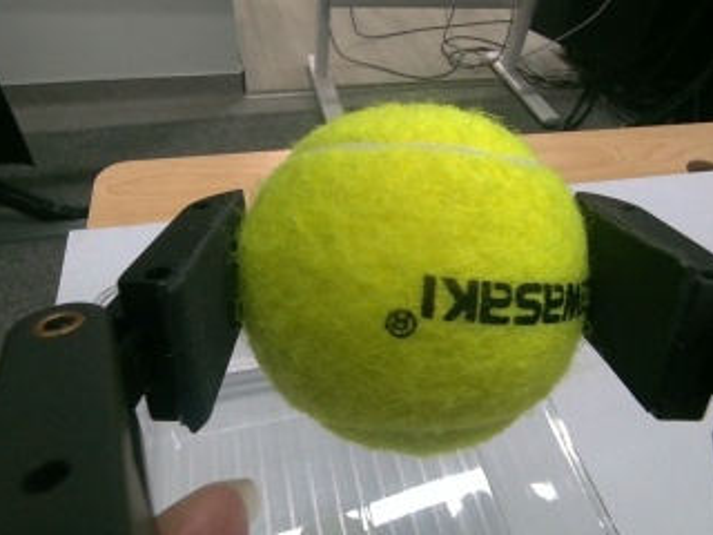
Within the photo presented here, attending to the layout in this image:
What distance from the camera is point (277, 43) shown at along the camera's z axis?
6.439 feet

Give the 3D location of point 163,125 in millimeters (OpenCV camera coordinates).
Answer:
(-598, -441, 1519)

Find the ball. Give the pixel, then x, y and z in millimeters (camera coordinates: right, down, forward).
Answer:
[413, 273], at (10, 1, 80)

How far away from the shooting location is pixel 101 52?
1506 millimetres

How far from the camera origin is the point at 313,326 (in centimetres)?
8.6

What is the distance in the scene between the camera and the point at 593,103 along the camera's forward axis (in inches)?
73.17

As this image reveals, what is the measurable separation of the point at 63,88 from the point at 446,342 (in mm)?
1815

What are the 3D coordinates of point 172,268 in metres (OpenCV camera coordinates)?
(-0.030, 0.000, 0.079)

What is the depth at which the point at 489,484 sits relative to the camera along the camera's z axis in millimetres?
223

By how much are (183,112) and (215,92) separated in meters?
0.154

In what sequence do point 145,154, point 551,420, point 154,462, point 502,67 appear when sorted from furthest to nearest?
point 502,67 → point 145,154 → point 154,462 → point 551,420

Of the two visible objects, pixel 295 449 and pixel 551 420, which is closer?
pixel 551 420

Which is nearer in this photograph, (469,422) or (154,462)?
(469,422)

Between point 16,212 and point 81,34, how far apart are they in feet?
2.009

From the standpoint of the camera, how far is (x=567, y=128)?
1712 millimetres

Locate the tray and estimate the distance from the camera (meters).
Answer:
(373, 478), 0.222 meters

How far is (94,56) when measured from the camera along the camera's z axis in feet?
4.958

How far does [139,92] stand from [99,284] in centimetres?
153.7

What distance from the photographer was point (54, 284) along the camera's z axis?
1.092 m
